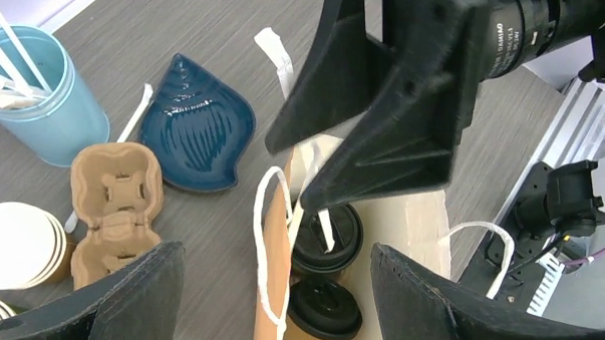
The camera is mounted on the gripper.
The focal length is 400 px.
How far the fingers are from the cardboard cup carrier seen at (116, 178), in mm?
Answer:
~435mm
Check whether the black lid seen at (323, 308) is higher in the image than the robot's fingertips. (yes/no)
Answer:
no
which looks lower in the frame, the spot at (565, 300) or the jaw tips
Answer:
the spot at (565, 300)
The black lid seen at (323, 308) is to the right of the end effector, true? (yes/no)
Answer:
yes
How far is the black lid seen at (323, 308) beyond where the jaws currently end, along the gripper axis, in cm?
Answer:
~9.8cm
